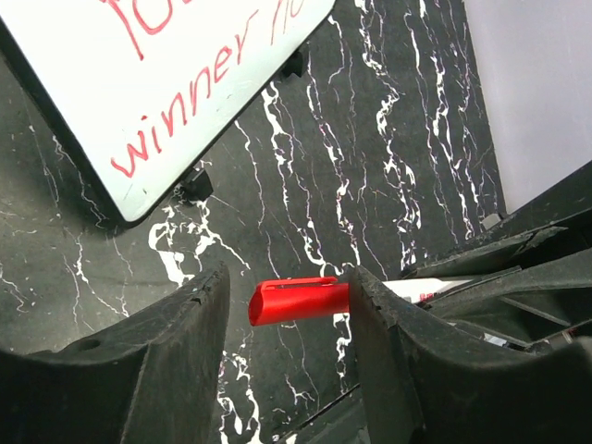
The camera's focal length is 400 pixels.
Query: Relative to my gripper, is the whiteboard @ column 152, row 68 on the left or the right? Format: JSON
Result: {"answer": "left"}
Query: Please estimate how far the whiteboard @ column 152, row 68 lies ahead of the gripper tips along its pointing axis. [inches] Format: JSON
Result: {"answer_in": 4.2}
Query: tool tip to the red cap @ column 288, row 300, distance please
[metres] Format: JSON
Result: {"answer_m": 0.014}
